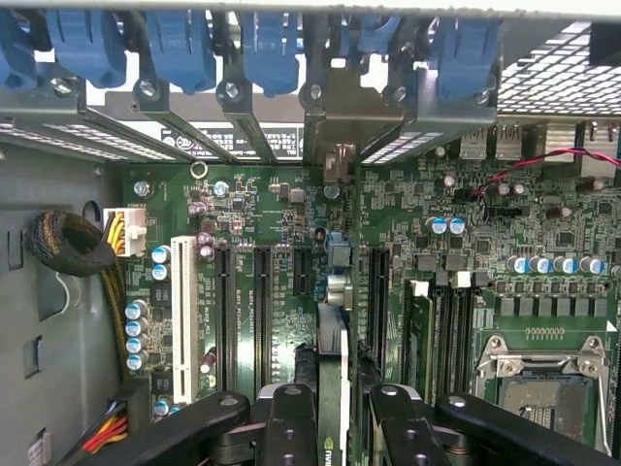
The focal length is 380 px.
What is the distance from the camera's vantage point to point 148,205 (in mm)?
201

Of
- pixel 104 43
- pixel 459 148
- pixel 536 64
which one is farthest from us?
pixel 459 148

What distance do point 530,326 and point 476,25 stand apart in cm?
18.6

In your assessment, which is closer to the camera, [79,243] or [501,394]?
[79,243]

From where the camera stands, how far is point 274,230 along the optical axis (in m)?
0.204

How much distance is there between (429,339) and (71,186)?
18.1cm

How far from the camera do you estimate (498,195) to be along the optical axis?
0.199 m

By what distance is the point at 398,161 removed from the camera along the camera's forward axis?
0.627 feet

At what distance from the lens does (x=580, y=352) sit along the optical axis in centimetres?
21.1

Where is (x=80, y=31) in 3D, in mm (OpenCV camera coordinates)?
(-47, -42, 77)

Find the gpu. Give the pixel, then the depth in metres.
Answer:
(334,355), 0.135 metres

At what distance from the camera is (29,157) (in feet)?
0.463

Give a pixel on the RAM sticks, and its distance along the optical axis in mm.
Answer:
(419, 340), 189 mm

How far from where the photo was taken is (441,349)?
20.8 cm

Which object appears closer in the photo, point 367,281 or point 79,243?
point 79,243

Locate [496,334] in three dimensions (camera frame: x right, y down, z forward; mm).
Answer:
(103, 54, 210)

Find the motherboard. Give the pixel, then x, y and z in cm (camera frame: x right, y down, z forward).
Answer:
(271, 203), at (-2.0, -1.8, 20.3)

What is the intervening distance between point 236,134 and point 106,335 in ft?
0.407

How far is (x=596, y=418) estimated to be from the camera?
0.704 feet

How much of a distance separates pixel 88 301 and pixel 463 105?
0.593 ft

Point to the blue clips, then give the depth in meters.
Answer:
[271, 49], 0.078 meters
